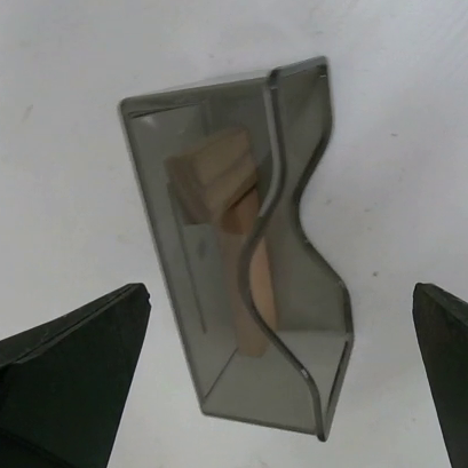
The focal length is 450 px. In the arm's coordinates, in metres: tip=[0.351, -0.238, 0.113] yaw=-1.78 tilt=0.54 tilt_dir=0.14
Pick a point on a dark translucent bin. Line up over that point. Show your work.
Dark translucent bin: at (298, 188)
Where the gripper would land: (317, 204)
Gap right in the image ≈ -0.011 m
Gap up in the image ≈ 0.008 m
Image right, in the arm's axes = (cos(yaw), sin(yaw)) = (cos(-1.78), sin(-1.78)) = (-0.208, -0.978)
Image up, in the arm's axes = (-sin(yaw), cos(yaw)) = (0.978, -0.208)
Move = gap right × image right + gap up × image up = -0.011 × (-0.208, -0.978) + 0.008 × (0.978, -0.208) = (0.010, 0.009) m
New position = tip + move = (0.351, -0.238) + (0.010, 0.009) = (0.361, -0.229) m
Length of the move = √(0.010² + 0.009²) = 0.013 m
Already lined up (within 0.02 m)? 0.013 < 0.02, so yes
